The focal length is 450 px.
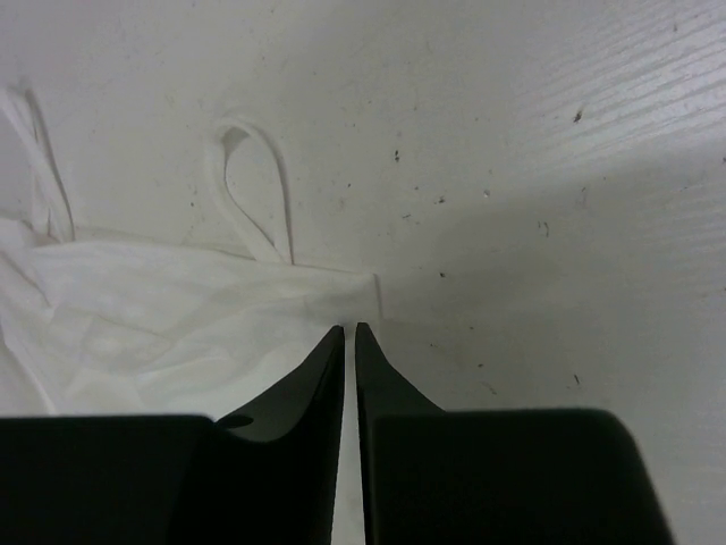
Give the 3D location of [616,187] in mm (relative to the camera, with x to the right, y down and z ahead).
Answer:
(63, -22, 111)

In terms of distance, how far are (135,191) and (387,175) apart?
137 millimetres

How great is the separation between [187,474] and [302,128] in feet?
0.464

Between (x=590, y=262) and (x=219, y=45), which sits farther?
(x=219, y=45)

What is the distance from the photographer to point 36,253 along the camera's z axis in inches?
11.03

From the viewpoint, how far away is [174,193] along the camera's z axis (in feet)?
0.652

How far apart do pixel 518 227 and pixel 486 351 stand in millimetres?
39

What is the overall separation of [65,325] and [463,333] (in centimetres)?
26.1

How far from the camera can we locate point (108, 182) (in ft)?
0.733

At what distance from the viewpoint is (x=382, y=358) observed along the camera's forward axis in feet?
0.372

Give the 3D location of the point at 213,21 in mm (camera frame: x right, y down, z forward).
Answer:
(-57, -97, 167)

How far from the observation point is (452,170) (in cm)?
13.2

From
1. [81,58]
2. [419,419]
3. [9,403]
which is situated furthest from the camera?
[9,403]

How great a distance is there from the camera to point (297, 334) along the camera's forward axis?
0.578 feet

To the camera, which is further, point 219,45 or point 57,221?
point 57,221

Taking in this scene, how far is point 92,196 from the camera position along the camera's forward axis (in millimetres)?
234

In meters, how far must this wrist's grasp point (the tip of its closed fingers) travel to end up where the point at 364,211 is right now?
0.041

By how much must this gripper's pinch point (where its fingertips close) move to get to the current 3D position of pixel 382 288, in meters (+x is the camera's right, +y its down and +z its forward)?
(0.011, -0.015, 0.003)

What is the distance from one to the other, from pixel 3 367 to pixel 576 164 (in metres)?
0.422

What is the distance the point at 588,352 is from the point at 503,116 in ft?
0.226

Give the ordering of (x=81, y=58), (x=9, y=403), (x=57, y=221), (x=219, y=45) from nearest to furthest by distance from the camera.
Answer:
(x=219, y=45)
(x=81, y=58)
(x=57, y=221)
(x=9, y=403)

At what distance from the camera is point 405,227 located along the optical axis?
14.3 centimetres

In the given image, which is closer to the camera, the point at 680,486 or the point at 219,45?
the point at 680,486

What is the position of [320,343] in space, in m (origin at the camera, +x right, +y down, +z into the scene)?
(-0.013, 0.019, 0.127)

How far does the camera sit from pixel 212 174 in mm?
183

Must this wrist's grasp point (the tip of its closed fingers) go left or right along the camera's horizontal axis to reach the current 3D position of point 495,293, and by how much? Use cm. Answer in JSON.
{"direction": "right", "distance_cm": 4.4}

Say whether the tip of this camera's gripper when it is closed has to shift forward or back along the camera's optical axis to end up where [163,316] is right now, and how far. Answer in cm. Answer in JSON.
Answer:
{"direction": "forward", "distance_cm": 7.2}
